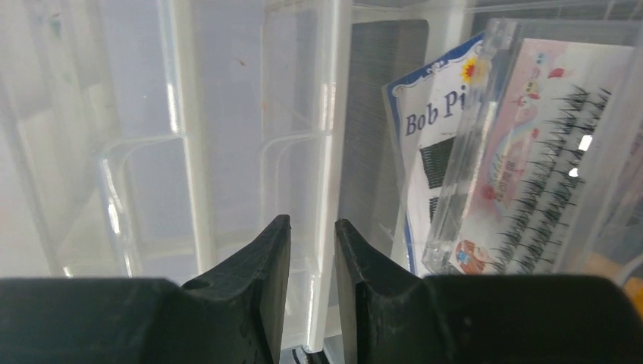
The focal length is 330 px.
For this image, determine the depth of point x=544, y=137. 12.9 cm
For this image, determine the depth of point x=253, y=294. 7.0 cm
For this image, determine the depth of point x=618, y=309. 3.2 cm
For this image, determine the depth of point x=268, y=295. 8.7 cm
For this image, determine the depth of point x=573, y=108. 11.9 cm
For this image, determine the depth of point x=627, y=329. 3.1 cm
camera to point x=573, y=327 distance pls 3.1 cm
